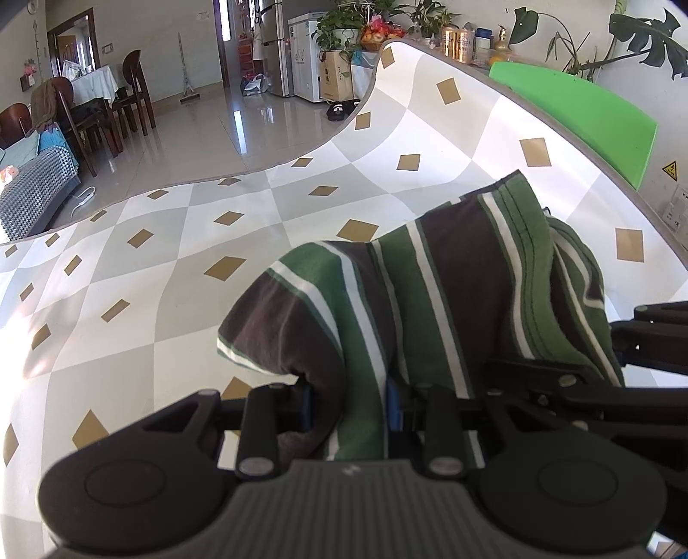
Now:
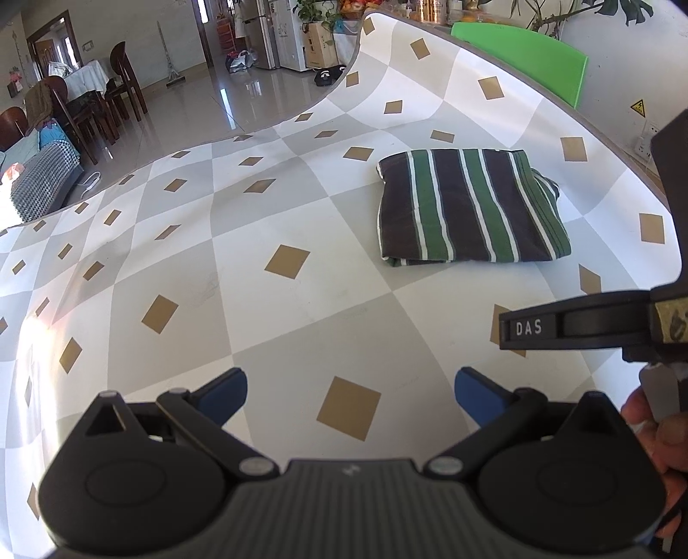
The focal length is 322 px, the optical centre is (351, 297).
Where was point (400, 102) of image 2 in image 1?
[417, 156]
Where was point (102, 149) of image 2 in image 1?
[104, 161]
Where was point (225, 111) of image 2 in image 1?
[235, 135]
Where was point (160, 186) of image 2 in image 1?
[125, 236]
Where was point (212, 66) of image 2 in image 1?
[227, 86]
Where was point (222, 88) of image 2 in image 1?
[237, 110]
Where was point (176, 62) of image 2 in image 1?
[193, 77]
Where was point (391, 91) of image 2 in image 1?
[408, 142]
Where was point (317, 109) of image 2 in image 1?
[319, 154]
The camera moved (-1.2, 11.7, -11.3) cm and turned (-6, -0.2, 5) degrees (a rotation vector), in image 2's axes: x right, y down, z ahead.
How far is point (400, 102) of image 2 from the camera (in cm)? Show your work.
In image 1: (417, 156)
Lens distortion: too large to triangulate
Estimated depth ~ 64.4 cm
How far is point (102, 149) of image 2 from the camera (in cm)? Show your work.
In image 1: (104, 161)
Lens distortion: too large to triangulate
Estimated depth ~ 184.1 cm
